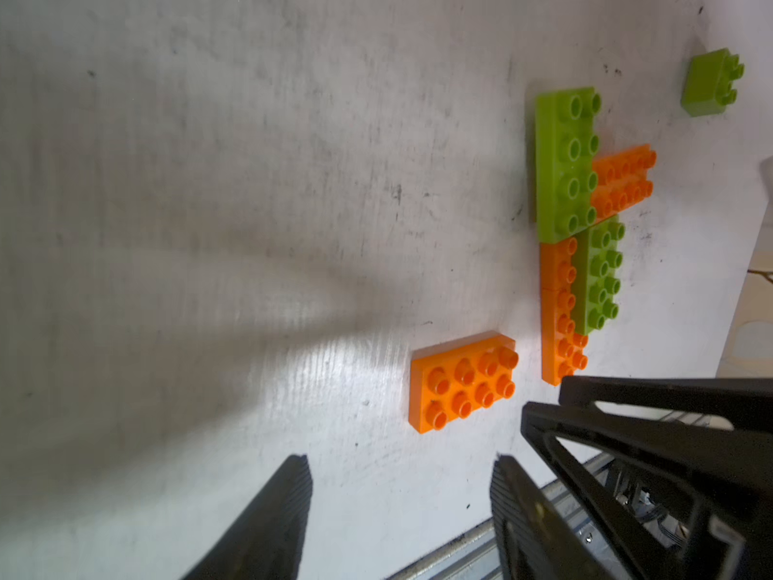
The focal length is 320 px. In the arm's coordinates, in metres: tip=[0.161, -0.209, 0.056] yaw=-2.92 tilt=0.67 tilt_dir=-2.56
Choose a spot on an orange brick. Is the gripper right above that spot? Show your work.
Orange brick: pixel (463, 379)
Spot straight below the gripper: (335, 399)
Offset right in the picture ≈ 0.059 m
Offset up in the picture ≈ -0.005 m (as if seen from straight overhead; perspective puts the point's pixel above the landing spot)
Picture right, in the arm's axes = (cos(yaw), sin(yaw)) = (cos(-2.92), sin(-2.92)) = (-0.976, -0.220)
Picture up, in the arm's axes = (-sin(yaw), cos(yaw)) = (0.220, -0.976)
Move = offset right × picture right + offset up × picture up = 0.059 × (-0.976, -0.220) + (-0.005) × (0.220, -0.976) = (-0.059, -0.008) m
New position = tip + move = (0.161, -0.209) + (-0.059, -0.008) = (0.102, -0.217) m
Length of the move = √((-0.059)² + (-0.008)²) = 0.060 m
Lined up (within 0.02 m)? 0.060 ≥ 0.02, so no
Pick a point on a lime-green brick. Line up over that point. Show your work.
Lime-green brick: pixel (598, 258)
Spot straight below the gripper: (335, 399)
Offset right in the picture ≈ 0.150 m
Offset up in the picture ≈ 0.042 m
Picture right, in the arm's axes = (cos(yaw), sin(yaw)) = (cos(-2.92), sin(-2.92)) = (-0.976, -0.220)
Picture up, in the arm's axes = (-sin(yaw), cos(yaw)) = (0.220, -0.976)
Move = offset right × picture right + offset up × picture up = 0.150 × (-0.976, -0.220) + 0.042 × (0.220, -0.976) = (-0.137, -0.074) m
New position = tip + move = (0.161, -0.209) + (-0.137, -0.074) = (0.024, -0.283) m
Length of the move = √((-0.137)² + (-0.074)²) = 0.156 m
Lined up before the move (within 0.02 m)? 0.156 ≥ 0.02, so no
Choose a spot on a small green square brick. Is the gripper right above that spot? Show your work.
Small green square brick: pixel (717, 67)
Spot straight below the gripper: (335, 399)
Offset right in the picture ≈ 0.281 m
Offset up in the picture ≈ 0.156 m
Picture right, in the arm's axes = (cos(yaw), sin(yaw)) = (cos(-2.92), sin(-2.92)) = (-0.976, -0.220)
Picture up, in the arm's axes = (-sin(yaw), cos(yaw)) = (0.220, -0.976)
Move = offset right × picture right + offset up × picture up = 0.281 × (-0.976, -0.220) + 0.156 × (0.220, -0.976) = (-0.240, -0.214) m
New position = tip + move = (0.161, -0.209) + (-0.240, -0.214) = (-0.079, -0.423) m
Length of the move = √((-0.240)² + (-0.214)²) = 0.322 m
Lined up (within 0.02 m)? 0.322 ≥ 0.02, so no
